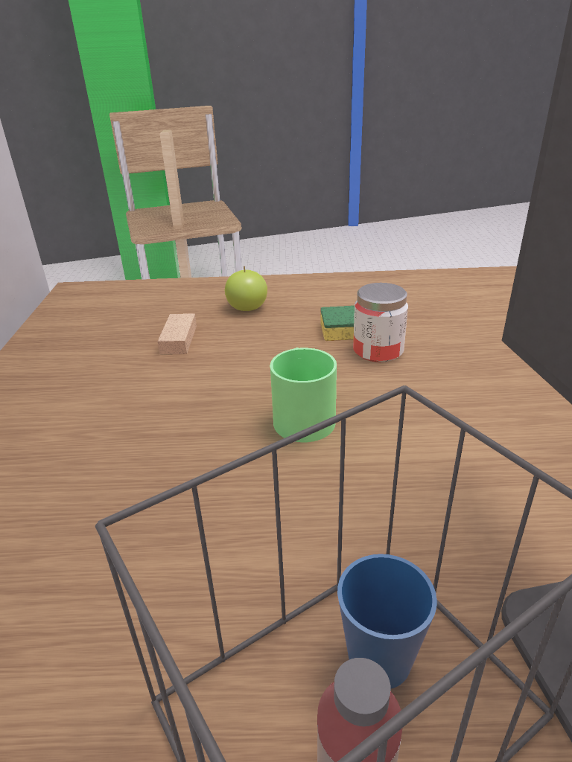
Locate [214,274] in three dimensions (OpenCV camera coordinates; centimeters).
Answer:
(-38.5, -57.4, 298.6)

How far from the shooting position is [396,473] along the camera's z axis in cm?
44.0

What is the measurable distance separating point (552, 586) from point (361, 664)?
9.22 inches

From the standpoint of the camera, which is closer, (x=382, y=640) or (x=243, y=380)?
(x=382, y=640)

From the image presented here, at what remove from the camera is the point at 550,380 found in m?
0.468

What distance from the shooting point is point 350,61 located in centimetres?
311.5

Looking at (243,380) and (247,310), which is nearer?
(243,380)

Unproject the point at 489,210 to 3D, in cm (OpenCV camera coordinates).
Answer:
(140.1, -117.1, 379.5)

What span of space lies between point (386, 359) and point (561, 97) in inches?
16.19

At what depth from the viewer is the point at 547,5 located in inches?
128.89

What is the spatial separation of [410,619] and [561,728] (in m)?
0.117

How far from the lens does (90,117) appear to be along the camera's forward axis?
2887 mm

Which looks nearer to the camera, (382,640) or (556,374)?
(382,640)

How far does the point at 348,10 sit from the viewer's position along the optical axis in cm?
298.1

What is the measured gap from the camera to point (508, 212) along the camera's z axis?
3.753 metres

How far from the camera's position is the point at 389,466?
60.0 centimetres

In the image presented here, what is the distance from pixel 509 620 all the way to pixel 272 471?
0.269 m
